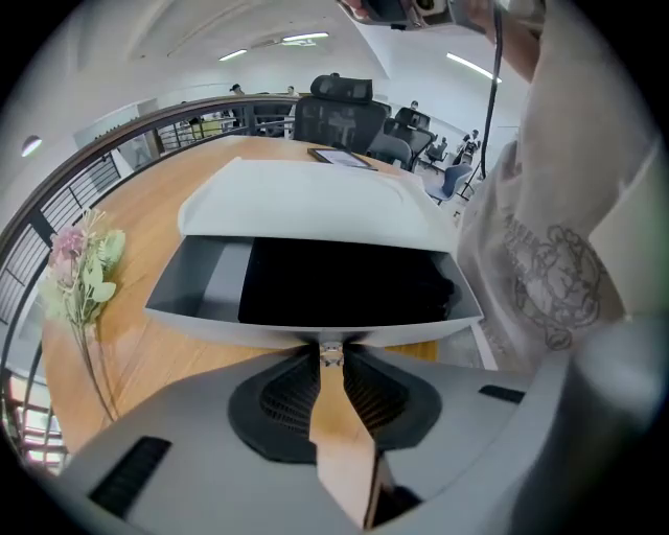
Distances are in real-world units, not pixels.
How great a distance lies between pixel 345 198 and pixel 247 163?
12.9 cm

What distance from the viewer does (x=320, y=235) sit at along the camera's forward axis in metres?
0.111

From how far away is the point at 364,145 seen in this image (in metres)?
0.681

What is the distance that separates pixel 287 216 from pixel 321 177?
75 mm

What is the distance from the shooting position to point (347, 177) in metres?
0.164

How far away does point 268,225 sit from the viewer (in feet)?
0.344

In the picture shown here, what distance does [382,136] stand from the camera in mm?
1143

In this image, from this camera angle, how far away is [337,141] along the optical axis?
27.68 inches

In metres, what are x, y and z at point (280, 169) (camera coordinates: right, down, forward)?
(-0.059, -0.108, 0.153)

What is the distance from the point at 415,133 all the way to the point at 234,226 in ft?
6.380

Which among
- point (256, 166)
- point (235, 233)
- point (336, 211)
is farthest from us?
point (256, 166)

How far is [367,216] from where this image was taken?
0.129 m

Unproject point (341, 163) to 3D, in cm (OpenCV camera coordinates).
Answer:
(2.0, -28.6, 38.7)

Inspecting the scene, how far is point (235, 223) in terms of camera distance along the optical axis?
10.1cm

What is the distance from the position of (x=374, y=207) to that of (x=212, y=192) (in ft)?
0.493

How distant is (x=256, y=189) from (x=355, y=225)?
0.095 metres

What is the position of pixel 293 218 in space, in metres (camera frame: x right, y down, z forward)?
(-0.030, -0.036, 0.112)

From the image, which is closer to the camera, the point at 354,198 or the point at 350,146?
the point at 354,198

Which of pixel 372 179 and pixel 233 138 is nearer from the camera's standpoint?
pixel 372 179

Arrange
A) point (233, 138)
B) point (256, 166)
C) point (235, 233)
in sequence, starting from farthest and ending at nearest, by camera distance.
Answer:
1. point (233, 138)
2. point (256, 166)
3. point (235, 233)

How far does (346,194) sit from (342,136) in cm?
81.8

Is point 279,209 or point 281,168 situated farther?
point 281,168

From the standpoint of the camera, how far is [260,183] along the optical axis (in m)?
0.133
